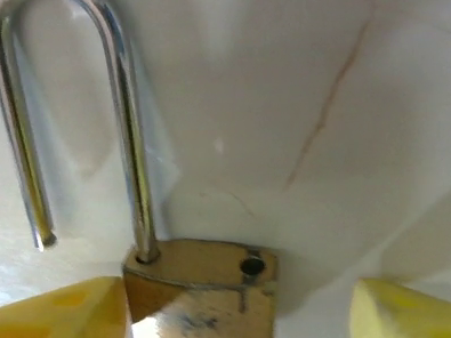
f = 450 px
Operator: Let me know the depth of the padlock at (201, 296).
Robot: About 8.1 cm.
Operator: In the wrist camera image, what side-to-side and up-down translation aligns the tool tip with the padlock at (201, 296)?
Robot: That's 0.7 cm left and 1.0 cm up.
